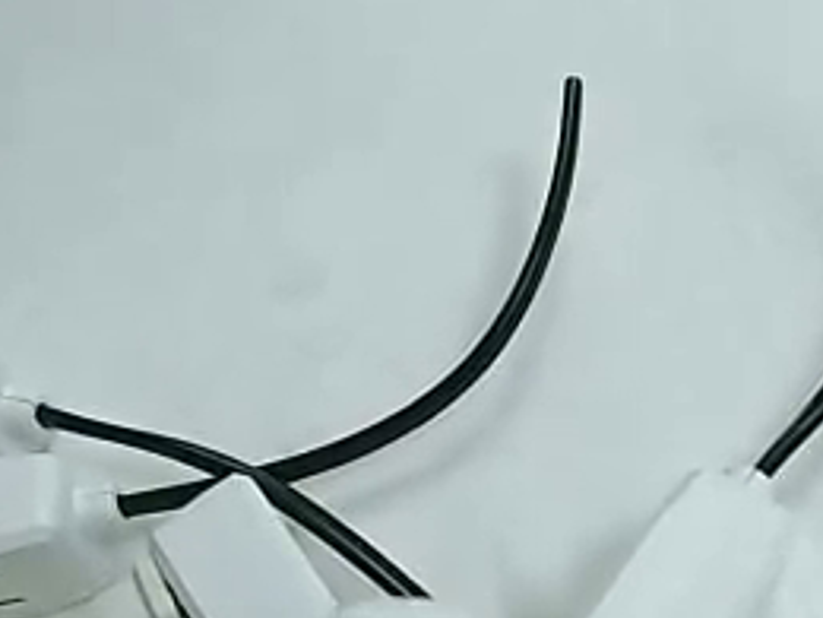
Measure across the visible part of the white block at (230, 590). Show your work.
True size ≈ 2.0 cm
Edges: (190, 616), (300, 546)
Size in pixels = √((300 − 190)² + (616 − 546)²) = 130 px
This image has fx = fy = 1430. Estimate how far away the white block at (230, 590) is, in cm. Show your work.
Depth = focal length × true size ÷ size in pixels = 1430 × 2.0 ÷ 130 = 22.0 cm
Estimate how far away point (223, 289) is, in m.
0.299
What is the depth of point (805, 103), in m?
0.280
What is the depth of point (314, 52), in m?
0.328
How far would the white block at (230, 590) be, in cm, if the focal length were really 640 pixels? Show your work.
Depth = focal length × true size ÷ size in pixels = 640 × 2.0 ÷ 130 = 9.8 cm
